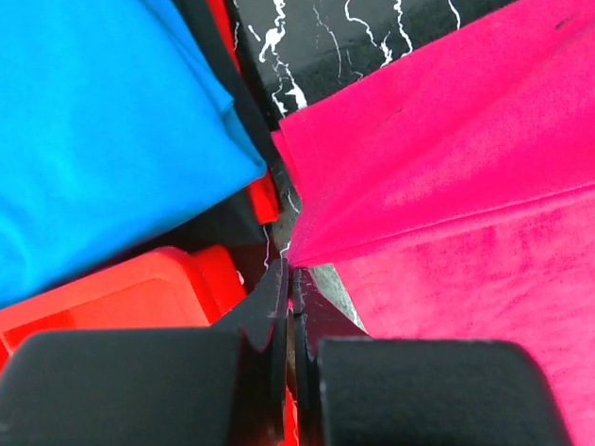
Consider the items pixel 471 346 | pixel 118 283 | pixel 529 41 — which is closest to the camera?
pixel 471 346

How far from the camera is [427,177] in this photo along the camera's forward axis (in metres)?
0.14

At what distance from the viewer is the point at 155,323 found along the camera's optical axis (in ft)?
0.95

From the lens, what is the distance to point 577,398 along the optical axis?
8.64 inches

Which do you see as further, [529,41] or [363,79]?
[363,79]

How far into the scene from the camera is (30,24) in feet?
0.61

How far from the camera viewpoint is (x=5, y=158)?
21.8cm

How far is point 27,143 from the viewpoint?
21.1cm

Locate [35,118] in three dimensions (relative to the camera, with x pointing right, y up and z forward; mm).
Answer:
(-148, 59, 206)

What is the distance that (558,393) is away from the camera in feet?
0.73

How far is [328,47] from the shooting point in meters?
0.21

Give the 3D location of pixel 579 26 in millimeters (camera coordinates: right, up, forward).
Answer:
(126, 88, 163)

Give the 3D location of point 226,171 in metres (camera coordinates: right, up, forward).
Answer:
(-0.037, 0.027, 0.195)

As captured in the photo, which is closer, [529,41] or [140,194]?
[529,41]

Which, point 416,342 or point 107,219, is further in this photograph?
point 107,219

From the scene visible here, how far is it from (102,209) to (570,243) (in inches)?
10.30

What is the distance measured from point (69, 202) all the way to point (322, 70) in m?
0.17

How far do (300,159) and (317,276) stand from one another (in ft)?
0.28

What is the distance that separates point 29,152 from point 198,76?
4.48 inches

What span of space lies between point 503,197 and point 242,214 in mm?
145

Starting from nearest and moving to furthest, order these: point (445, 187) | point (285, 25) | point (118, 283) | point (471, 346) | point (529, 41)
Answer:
point (471, 346), point (445, 187), point (529, 41), point (118, 283), point (285, 25)

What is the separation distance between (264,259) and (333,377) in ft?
0.75

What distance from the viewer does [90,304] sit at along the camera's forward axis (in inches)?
12.02
